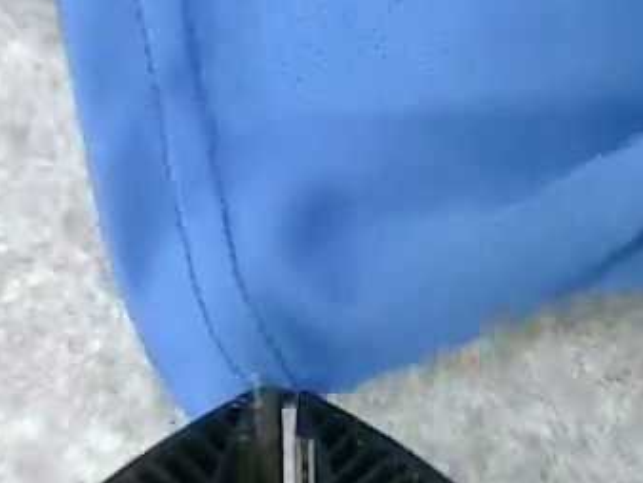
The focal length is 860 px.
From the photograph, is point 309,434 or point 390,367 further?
point 390,367

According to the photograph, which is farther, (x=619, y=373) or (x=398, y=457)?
(x=619, y=373)

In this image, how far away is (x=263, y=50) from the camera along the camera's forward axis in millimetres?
127

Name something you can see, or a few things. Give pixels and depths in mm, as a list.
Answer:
- blue shirt (480, 103): 127 mm

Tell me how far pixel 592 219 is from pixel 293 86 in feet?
0.156

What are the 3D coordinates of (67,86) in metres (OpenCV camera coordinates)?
(-0.039, -0.024, 0.132)

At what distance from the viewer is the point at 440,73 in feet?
0.415

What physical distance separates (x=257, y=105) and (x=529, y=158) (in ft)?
0.134

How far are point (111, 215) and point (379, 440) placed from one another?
5.4 cm

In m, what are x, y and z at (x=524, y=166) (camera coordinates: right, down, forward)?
(0.030, -0.011, 0.128)

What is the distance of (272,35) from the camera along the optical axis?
0.127 metres

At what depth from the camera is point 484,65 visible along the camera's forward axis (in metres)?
0.126

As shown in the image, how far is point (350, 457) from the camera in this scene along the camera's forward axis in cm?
11.1

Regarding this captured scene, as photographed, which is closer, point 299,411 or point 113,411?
point 299,411

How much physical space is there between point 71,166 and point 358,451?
64mm

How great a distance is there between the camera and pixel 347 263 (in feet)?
0.432

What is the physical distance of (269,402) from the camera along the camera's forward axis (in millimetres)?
120

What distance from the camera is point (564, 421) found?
146 mm
